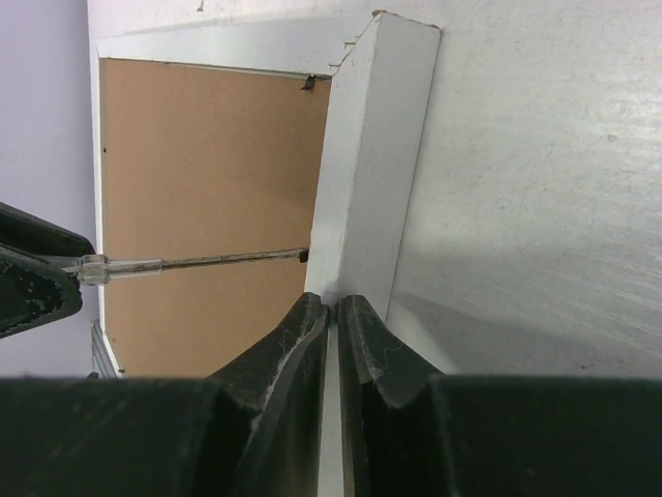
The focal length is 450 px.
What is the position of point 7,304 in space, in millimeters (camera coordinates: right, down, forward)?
(-85, 15, 119)

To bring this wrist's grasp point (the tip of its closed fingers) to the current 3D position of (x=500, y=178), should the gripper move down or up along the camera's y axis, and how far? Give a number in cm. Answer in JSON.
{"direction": "up", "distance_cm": 3.7}

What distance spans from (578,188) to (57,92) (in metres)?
0.754

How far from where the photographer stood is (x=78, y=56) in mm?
663

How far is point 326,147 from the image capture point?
0.480ft

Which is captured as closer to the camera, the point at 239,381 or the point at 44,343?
the point at 239,381

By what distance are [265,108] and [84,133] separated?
61.7cm

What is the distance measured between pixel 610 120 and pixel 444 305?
6.9 cm

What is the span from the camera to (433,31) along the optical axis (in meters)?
0.131

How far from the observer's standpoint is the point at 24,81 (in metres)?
0.637

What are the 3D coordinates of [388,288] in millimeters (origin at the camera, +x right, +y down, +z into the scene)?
(20, 14, 156)

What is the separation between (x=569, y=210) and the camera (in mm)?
107

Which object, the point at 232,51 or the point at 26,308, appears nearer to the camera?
the point at 26,308

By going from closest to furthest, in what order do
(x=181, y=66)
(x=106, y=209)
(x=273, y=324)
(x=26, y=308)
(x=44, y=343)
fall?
(x=26, y=308) → (x=273, y=324) → (x=181, y=66) → (x=106, y=209) → (x=44, y=343)

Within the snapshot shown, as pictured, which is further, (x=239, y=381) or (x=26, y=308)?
(x=26, y=308)

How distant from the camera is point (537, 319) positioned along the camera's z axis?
0.378ft

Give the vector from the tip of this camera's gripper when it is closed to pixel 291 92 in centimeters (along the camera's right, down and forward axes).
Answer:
(-1.6, -8.1, 3.2)

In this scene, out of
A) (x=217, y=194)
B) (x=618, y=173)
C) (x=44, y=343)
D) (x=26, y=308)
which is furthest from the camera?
(x=44, y=343)

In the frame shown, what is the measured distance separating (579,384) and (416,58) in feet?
0.393

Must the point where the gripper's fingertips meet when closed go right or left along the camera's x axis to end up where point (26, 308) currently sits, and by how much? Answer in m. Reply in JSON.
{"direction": "left", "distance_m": 0.082}

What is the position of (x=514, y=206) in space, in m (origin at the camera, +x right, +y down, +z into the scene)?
(0.049, -0.011, 0.119)

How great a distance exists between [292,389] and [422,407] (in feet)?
0.127

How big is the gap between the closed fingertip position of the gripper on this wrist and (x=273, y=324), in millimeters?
66

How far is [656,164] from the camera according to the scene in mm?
91

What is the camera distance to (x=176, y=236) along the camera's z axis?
31.2cm

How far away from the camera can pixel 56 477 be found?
2.9cm
